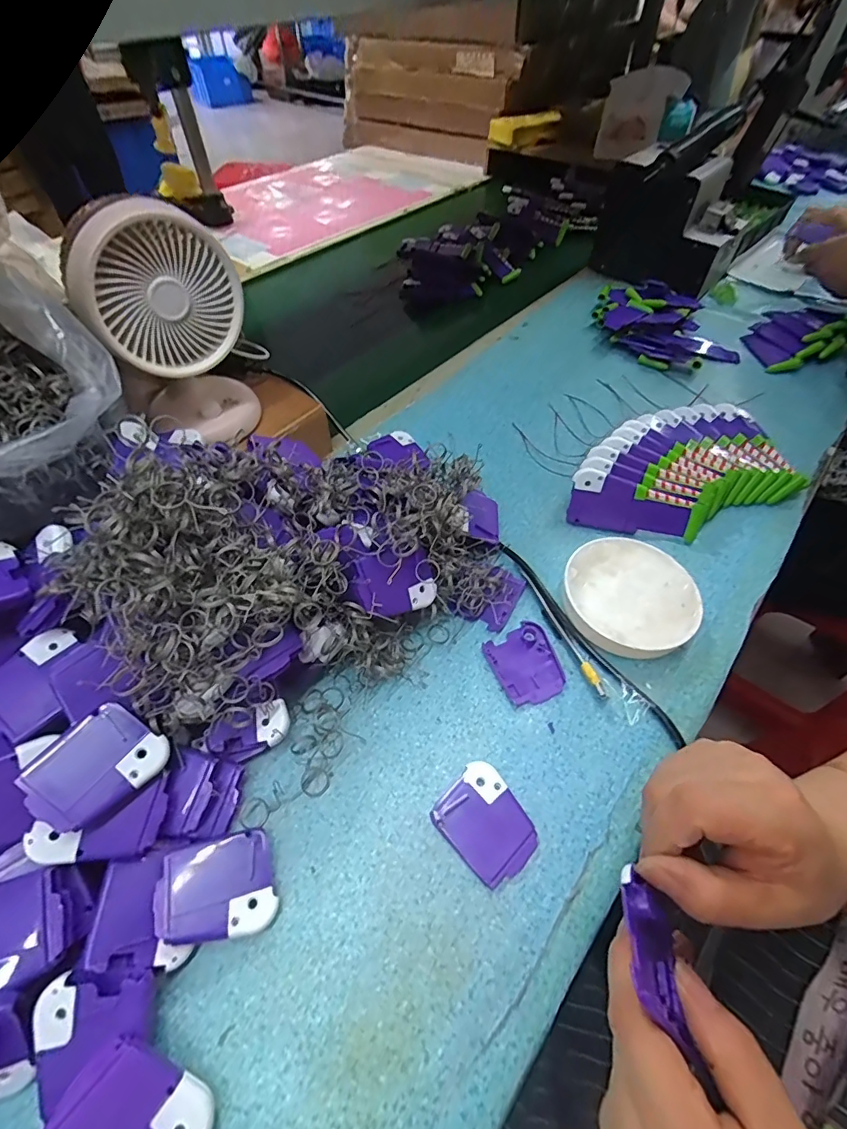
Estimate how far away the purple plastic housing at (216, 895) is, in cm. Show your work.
Opposite edges: (153, 901), (279, 901)
Actual span ≈ 7.3 cm
Span in pixels = 279 − 153 = 126 px
Focal length ≈ 470 px
Depth = focal length × actual span ÷ span in pixels = 470 × 7.3 ÷ 126 = 27.2 cm
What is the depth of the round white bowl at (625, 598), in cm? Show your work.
Opposite edges: (565, 601), (702, 601)
Actual span ≈ 11.3 cm
Span in pixels = 702 − 565 = 137 px
Depth = focal length × actual span ÷ span in pixels = 470 × 11.3 ÷ 137 = 38.8 cm
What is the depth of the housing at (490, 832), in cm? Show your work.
Opposite edges: (454, 783), (524, 867)
Actual span ≈ 7.1 cm
Span in pixels = √((524 − 454)² + (867 − 783)²) = 109 px
Depth = focal length × actual span ÷ span in pixels = 470 × 7.1 ÷ 109 = 30.6 cm
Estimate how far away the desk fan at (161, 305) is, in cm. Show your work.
Opposite edges: (101, 198), (243, 441)
Actual span ≈ 22.7 cm
Span in pixels = √((243 − 101)² + (441 − 198)²) = 281 px
Depth = focal length × actual span ÷ span in pixels = 470 × 22.7 ÷ 281 = 38.0 cm
